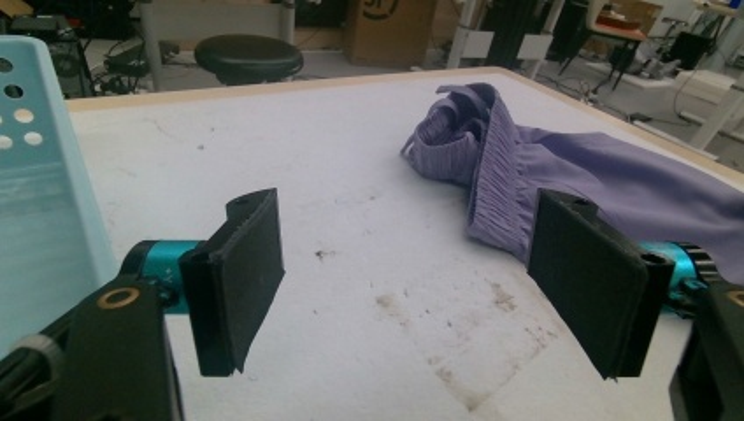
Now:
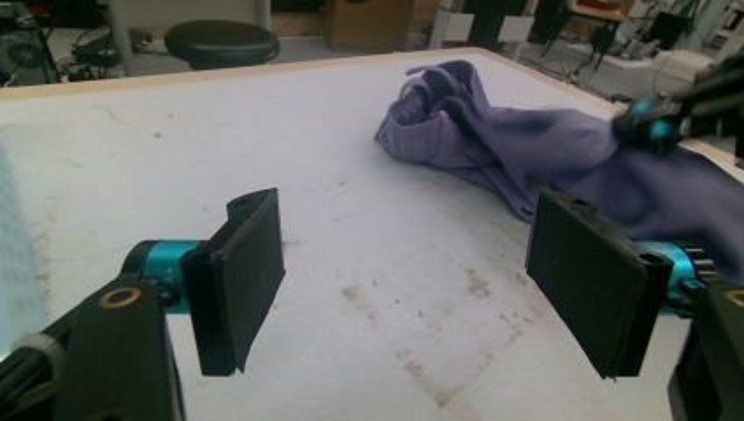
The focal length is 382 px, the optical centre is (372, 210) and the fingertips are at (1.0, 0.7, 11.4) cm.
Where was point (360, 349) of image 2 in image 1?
[394, 355]
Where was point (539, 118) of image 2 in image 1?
[565, 140]
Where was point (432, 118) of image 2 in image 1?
[458, 138]
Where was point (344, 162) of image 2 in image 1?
[374, 177]
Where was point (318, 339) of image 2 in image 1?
[355, 343]
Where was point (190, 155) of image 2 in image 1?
[231, 166]
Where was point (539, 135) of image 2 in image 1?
[563, 158]
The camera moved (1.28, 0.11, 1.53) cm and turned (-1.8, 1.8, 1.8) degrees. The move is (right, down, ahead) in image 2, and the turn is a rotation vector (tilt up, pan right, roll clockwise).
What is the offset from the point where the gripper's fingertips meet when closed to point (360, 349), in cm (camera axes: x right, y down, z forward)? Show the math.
Match in image 1: (394, 355)
Lens distortion: small
Without the rotation = (394, 355) rotated by (1.8, -1.8, -1.8) degrees = (386, 341)
Shift in x = 386 − 360 = 26 px
Pixels from centre = 386 − 372 = 14 px
Depth = (focal length × move right − pixels from centre × move ahead) ÷ shift = (382 × 1.28 − 14 × 1.53) ÷ 26 = (488.96 − 21.42) ÷ 26 = 467.54 ÷ 26 = 18.0 cm
Right of the camera = (x − centre x) × depth ÷ focal length = (360 − 372) × 18.0 ÷ 382 = -0.6 cm
Down from the camera = (y − centre y) × depth ÷ focal length = (349 − 210) × 18.0 ÷ 382 = 6.5 cm
From the fingertips = (right, down, depth) − fingertips = (-0.6, 6.5, 18.0) − (1.0, 0.7, 11.4) = (-1.6, 5.8, 6.6) cm
Would the fingertips close on that exact spot? no
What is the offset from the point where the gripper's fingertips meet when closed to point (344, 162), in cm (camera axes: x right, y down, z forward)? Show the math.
Match in image 1: (374, 177)
Lens distortion: small
Without the rotation = (374, 177) rotated by (1.8, -1.8, -1.8) degrees = (361, 165)
Shift in x = 361 − 344 = 17 px
Pixels from centre = 361 − 372 = -11 px
Depth = (focal length × move right − pixels from centre × move ahead) ÷ shift = (382 × 1.28 − (-11) × 1.53) ÷ 17 = (488.96 − (-16.83)) ÷ 17 = 505.79 ÷ 17 = 29.8 cm
Right of the camera = (x − centre x) × depth ÷ focal length = (344 − 372) × 29.8 ÷ 382 = -2.2 cm
Down from the camera = (y − centre y) × depth ÷ focal length = (162 − 210) × 29.8 ÷ 382 = -3.7 cm
From the fingertips = (right, down, depth) − fingertips = (-2.2, -3.7, 29.8) − (1.0, 0.7, 11.4) = (-3.2, -4.4, 18.4) cm
Would the fingertips close on that exact spot? no
